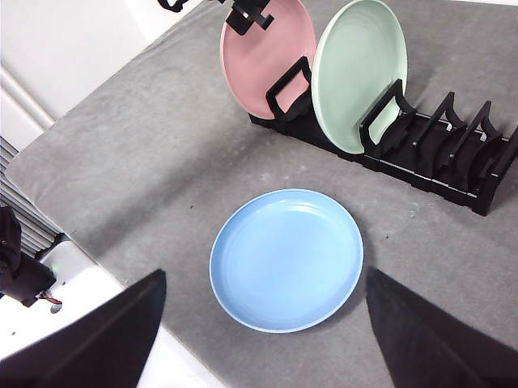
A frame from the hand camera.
Input: distance from fingertips to the black rack at x=453, y=174 (millimeters)?
Output: ~410 mm.
Input: distance from fingertips to the blue plate at x=286, y=260 (millimeters)?
Output: ~358 mm.
Input: distance from fingertips to the pale green plate at x=357, y=69 (millimeters)?
Output: ~441 mm.
